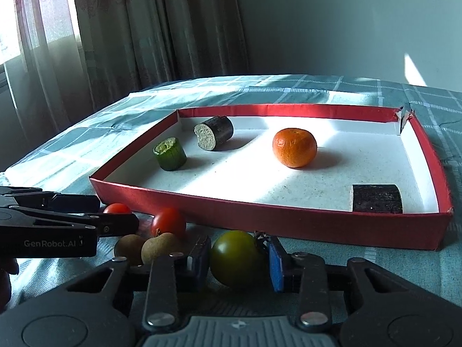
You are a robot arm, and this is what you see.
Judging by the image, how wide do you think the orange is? About 1.7 in.
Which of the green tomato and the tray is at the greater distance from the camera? The tray.
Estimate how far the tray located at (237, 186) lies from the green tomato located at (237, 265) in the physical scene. About 4.9 in.
